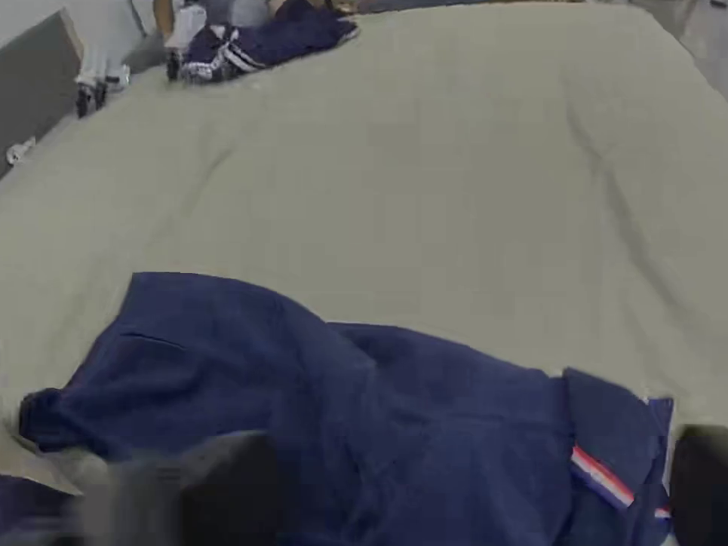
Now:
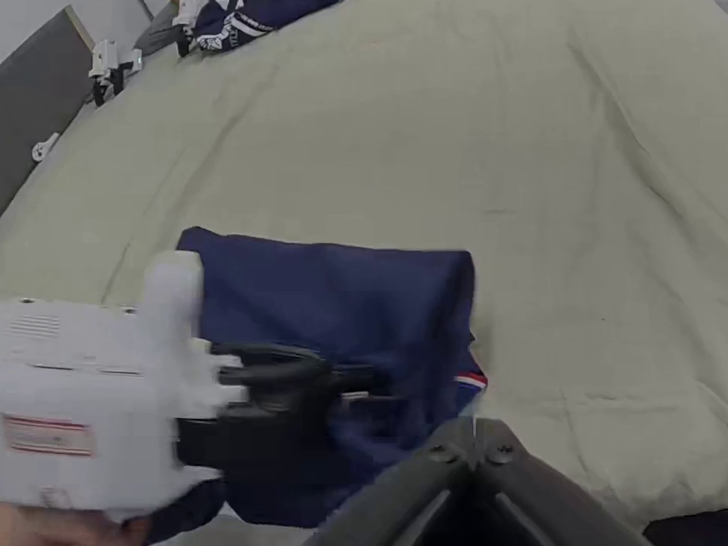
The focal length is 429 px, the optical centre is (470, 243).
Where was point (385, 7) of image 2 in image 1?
[381, 58]
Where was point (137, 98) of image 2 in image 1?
[119, 118]
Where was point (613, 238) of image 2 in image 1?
[608, 323]
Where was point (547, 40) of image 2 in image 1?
[544, 110]
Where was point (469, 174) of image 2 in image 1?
[462, 245]
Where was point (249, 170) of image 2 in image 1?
[231, 213]
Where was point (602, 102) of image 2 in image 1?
[598, 180]
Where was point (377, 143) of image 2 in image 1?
[367, 202]
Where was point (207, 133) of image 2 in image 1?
[189, 167]
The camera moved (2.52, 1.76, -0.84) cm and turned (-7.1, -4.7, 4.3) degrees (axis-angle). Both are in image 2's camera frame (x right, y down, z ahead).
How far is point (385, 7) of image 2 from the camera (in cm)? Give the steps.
Match in image 1: (381, 58)
Lens distortion: too large to triangulate
Depth by eye ≈ 75.1 cm
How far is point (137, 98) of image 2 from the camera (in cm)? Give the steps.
Match in image 1: (119, 118)
Lens distortion: too large to triangulate
Depth by eye ≈ 91.8 cm
